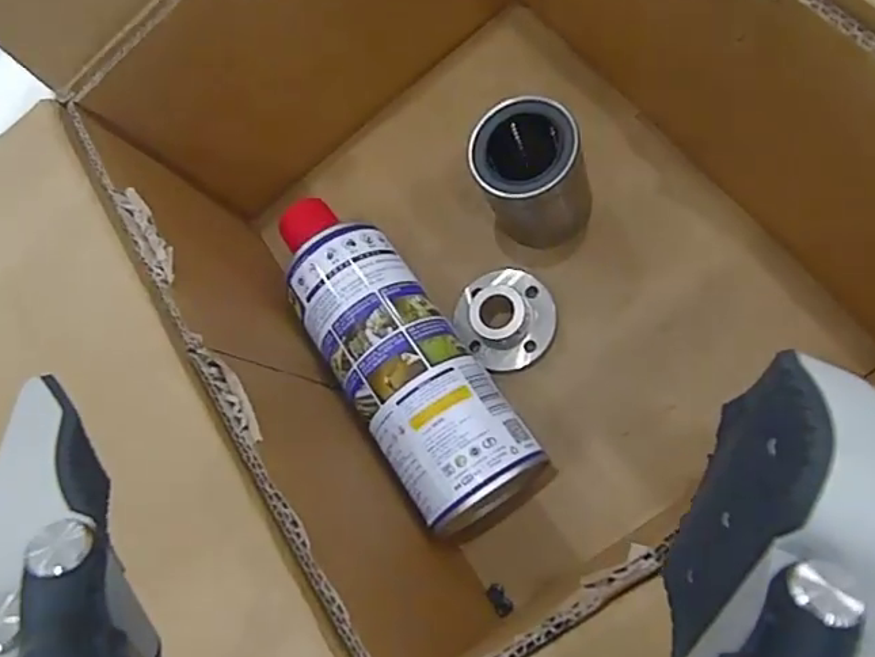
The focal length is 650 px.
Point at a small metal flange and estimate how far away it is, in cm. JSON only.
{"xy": [506, 314], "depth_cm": 36.1}
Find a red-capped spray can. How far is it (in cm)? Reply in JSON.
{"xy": [410, 376], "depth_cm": 30.4}
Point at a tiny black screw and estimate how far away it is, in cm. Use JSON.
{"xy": [495, 593], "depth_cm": 32.5}
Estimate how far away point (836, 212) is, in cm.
25.2
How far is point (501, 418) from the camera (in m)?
0.299
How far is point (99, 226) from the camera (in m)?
0.261
